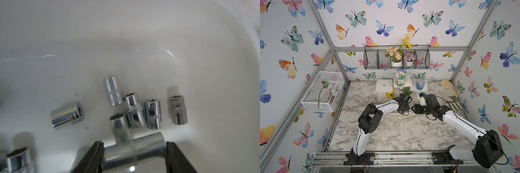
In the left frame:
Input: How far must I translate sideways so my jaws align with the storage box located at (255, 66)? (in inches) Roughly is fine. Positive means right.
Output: 3
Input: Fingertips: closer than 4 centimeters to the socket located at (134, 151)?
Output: Yes.
